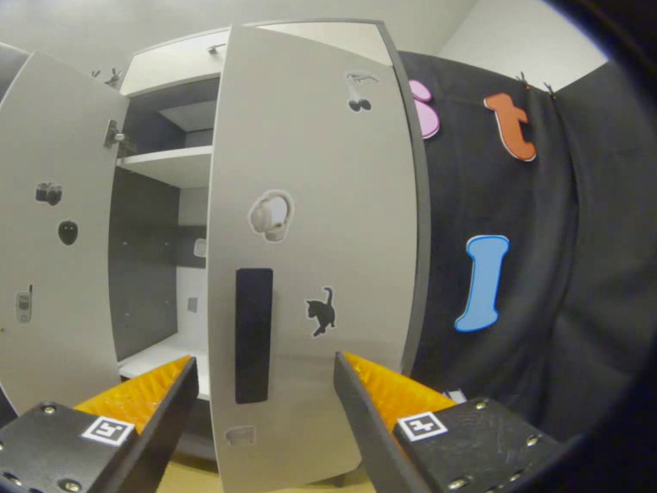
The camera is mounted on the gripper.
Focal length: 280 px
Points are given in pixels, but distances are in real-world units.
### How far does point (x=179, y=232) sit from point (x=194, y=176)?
roughly 19.3 cm

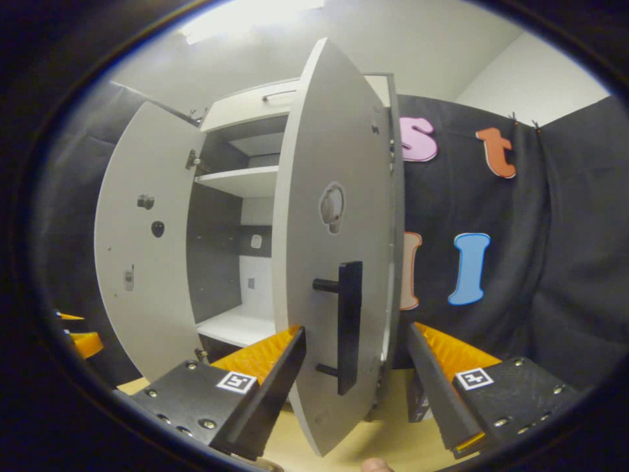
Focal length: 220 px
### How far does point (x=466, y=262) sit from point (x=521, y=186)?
roughly 43.5 cm

